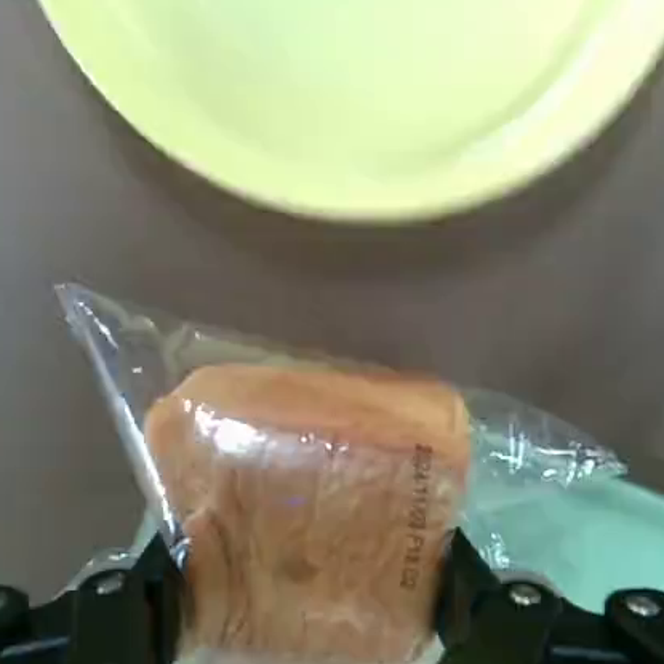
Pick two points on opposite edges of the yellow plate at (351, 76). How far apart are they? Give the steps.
Physical size ≈ 15.6 cm
Edge pixels: (88, 76), (644, 76)
Size in pixels = 644 - 88 = 556 px
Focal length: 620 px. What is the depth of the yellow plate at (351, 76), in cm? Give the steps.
Depth = focal length · physical size / size in pixels = 620 · 15.6 / 556 = 17.4 cm
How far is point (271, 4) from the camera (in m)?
0.181
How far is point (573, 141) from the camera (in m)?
0.180
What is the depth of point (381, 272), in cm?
19.7
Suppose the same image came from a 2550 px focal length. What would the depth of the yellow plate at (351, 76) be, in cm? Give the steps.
Depth = focal length · physical size / size in pixels = 2550 · 15.6 / 556 = 71.5 cm
